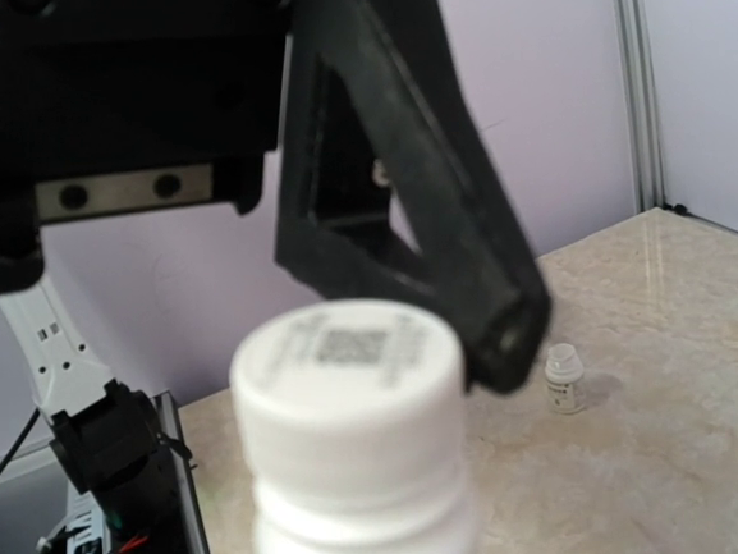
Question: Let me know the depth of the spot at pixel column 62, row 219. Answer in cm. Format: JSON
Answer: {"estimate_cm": 13.0}

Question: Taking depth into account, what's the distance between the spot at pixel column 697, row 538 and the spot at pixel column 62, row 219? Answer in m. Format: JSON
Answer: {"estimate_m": 0.449}

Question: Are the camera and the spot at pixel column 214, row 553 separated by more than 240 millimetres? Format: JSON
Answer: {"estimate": true}

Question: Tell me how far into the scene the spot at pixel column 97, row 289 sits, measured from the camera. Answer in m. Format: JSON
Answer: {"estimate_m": 0.696}

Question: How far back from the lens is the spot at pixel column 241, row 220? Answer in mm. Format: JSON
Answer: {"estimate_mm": 737}

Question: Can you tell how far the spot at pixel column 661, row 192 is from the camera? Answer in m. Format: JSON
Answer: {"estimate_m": 0.931}

